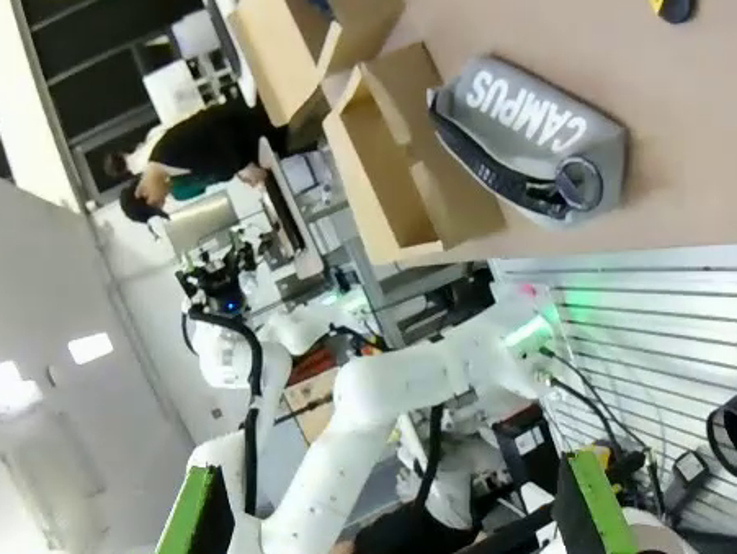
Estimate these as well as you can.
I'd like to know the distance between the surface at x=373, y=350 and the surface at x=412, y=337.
Roughly 0.20 meters.
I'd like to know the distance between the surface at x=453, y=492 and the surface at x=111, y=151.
Roughly 5.02 meters.
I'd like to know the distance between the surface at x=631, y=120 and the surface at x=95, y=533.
Roughly 3.34 meters.
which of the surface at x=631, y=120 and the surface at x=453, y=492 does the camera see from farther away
The surface at x=453, y=492.
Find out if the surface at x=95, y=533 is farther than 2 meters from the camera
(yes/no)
Yes.
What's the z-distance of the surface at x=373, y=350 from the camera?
Roughly 2.59 meters.
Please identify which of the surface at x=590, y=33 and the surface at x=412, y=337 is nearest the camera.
The surface at x=590, y=33.
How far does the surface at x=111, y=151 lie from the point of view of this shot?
Roughly 5.84 meters.
